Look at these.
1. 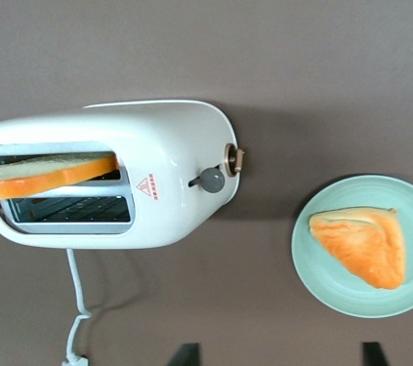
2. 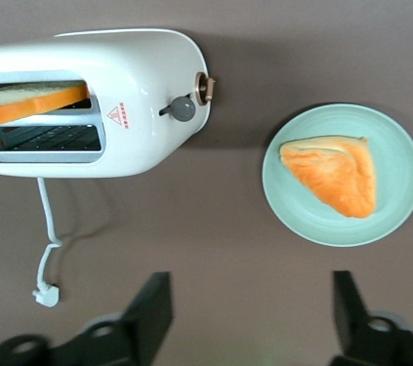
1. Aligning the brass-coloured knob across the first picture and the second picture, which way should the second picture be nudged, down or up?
down
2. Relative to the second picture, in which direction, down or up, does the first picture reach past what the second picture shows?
up
